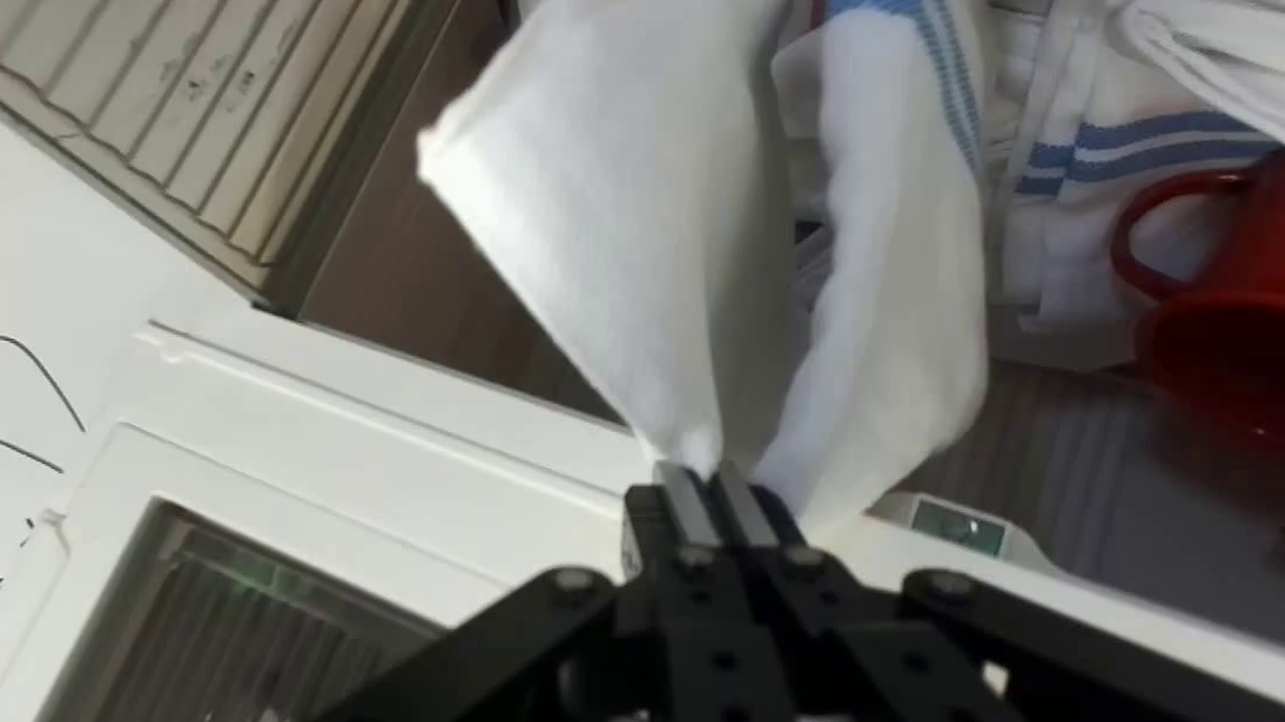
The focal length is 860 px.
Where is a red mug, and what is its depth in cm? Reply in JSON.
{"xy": [1225, 295], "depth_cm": 27.3}
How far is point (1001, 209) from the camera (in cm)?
33.6
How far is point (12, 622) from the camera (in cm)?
24.2
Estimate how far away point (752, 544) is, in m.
0.14
